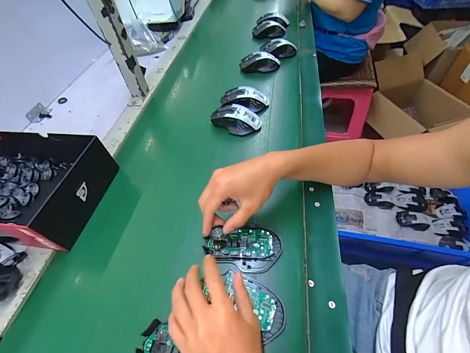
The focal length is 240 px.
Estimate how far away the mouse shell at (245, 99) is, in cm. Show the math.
Endpoints: (222, 96), (268, 106)
True span: about 11.6 cm
Apparent span = sqrt((268 - 222)^2 + (106 - 96)^2) = 47 px
Distance = focal length * true span / apparent span = 240 * 11.6 / 47 = 59.2 cm
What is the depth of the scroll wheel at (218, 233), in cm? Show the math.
Endpoints: (209, 235), (226, 235)
True span: about 2.5 cm
Apparent span = 226 - 209 = 17 px
Distance = focal length * true span / apparent span = 240 * 2.5 / 17 = 35.3 cm
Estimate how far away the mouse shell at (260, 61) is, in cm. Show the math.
Endpoints: (240, 62), (280, 62)
True span: about 11.8 cm
Apparent span = 280 - 240 = 40 px
Distance = focal length * true span / apparent span = 240 * 11.8 / 40 = 70.8 cm
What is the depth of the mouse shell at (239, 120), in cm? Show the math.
Endpoints: (215, 110), (258, 130)
True span: about 10.8 cm
Apparent span = sqrt((258 - 215)^2 + (130 - 110)^2) = 47 px
Distance = focal length * true span / apparent span = 240 * 10.8 / 47 = 55.1 cm
